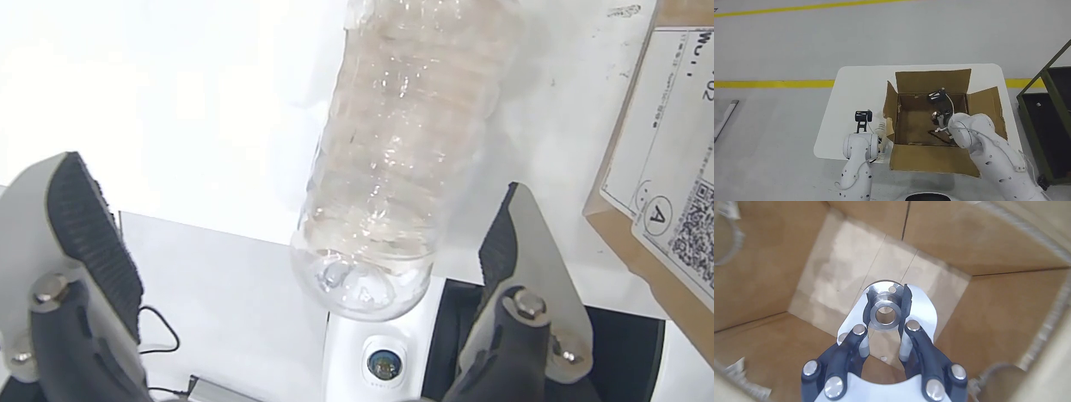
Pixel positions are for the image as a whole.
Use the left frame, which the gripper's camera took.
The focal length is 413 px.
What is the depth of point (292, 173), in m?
0.23
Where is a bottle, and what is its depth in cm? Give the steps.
Position in the image: (410, 112)
Edges: (340, 66), (496, 103)
Size in pixels = sqrt((496 - 340)**2 + (103 - 66)**2) = 160 px
True size ~ 6.2 cm
Distance from the camera = focal length * true size / size in pixels = 413 * 6.2 / 160 = 16.0 cm
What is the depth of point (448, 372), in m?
0.59
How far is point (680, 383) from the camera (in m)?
0.53
